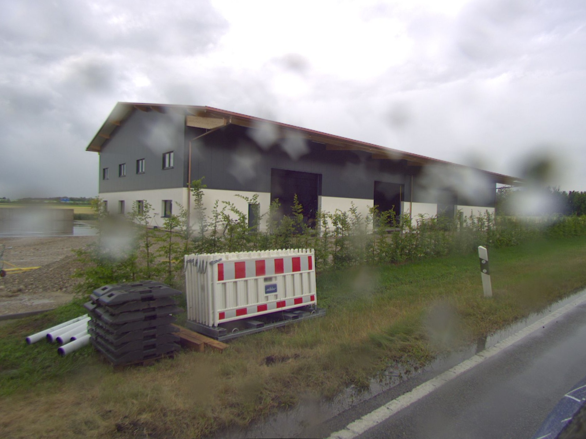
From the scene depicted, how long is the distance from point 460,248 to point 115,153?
107ft

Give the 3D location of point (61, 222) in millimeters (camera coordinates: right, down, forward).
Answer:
(-25230, 378, 39046)

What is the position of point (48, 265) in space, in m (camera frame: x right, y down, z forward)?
(-6.97, 1.26, 10.19)

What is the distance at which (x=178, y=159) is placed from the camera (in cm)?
2476

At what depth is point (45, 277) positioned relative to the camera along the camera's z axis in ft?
30.1

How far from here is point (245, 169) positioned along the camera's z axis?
2744 centimetres

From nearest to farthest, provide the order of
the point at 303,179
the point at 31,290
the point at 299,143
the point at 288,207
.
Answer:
the point at 31,290 → the point at 299,143 → the point at 288,207 → the point at 303,179

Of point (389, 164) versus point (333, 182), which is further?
point (389, 164)

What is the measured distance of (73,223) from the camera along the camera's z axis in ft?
141

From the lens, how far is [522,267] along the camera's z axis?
11.4 m

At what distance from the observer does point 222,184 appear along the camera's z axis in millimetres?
26252

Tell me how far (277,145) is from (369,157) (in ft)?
40.3

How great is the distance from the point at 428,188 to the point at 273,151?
987 inches

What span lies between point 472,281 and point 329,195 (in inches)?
990

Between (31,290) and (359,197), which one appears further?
(359,197)

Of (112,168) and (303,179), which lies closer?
(112,168)

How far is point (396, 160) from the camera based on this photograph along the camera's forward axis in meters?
41.1

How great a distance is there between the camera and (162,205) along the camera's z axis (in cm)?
2709

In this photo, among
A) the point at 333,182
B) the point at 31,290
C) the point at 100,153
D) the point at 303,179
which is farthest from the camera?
the point at 303,179

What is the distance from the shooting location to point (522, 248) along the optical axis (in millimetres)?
18218

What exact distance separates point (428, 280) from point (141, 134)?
27384mm

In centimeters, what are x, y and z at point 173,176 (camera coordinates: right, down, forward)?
(-837, -293, 2530)

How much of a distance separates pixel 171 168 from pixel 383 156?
70.2 feet
